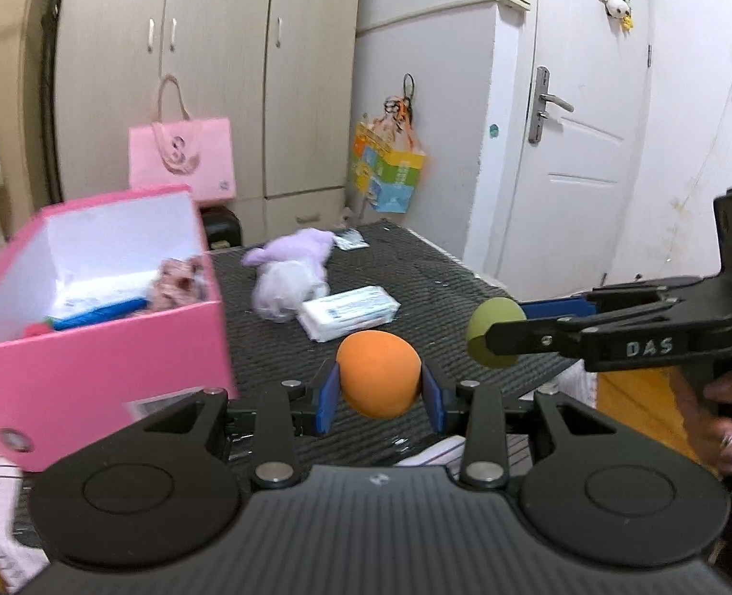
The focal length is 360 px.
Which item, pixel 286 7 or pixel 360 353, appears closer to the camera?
pixel 360 353

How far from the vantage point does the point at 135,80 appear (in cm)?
74.6

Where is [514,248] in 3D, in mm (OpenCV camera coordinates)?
(448, -148, 1013)

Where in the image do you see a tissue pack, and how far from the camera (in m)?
(349, 312), 0.335 m

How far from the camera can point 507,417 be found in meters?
0.095

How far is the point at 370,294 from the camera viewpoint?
1.193 ft

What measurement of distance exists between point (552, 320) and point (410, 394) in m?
0.085

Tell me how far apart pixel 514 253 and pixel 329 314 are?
86.3 cm

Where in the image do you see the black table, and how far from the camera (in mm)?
(421, 281), 436 mm

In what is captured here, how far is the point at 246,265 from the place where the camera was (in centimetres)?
43.3

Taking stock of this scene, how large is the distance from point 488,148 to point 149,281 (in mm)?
789

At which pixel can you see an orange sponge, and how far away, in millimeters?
(378, 374), 140 millimeters

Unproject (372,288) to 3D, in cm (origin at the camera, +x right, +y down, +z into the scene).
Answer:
(0.7, -0.9, 37.4)

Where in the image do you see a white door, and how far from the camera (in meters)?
(584, 146), 0.941 meters

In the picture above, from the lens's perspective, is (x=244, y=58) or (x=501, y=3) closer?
(x=501, y=3)

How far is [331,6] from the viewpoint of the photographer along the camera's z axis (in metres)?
0.956

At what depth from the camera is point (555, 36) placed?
2.265 ft

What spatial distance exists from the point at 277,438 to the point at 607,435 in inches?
2.94

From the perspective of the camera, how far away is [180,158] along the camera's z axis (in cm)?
86.9

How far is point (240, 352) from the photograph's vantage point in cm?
30.3

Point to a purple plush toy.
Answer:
(296, 249)

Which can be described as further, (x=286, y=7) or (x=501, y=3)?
(x=286, y=7)

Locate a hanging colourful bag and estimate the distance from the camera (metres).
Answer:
(387,180), 0.972 metres
